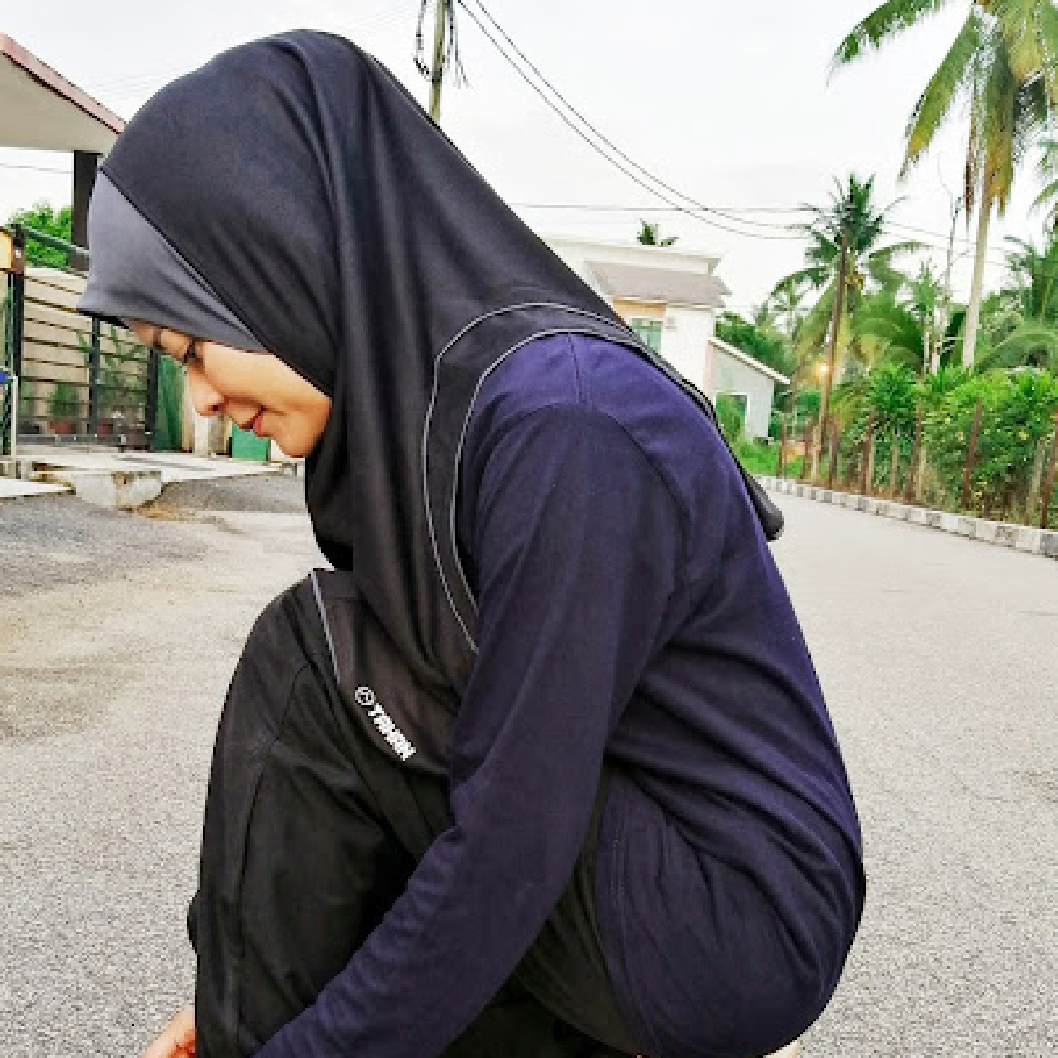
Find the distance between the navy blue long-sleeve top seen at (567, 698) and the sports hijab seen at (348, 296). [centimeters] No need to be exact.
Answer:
~35 centimeters
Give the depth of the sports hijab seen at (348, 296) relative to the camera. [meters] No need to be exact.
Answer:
~1.47 meters
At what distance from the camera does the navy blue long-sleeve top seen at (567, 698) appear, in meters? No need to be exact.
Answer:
~1.36 meters
